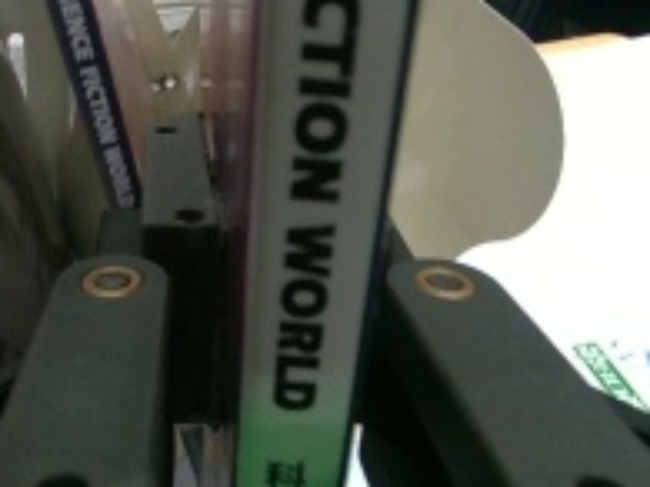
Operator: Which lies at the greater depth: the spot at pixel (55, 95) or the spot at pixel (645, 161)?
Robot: spot at pixel (645, 161)
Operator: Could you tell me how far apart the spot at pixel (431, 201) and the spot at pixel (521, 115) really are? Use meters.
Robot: 0.061
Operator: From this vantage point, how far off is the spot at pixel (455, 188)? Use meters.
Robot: 0.291
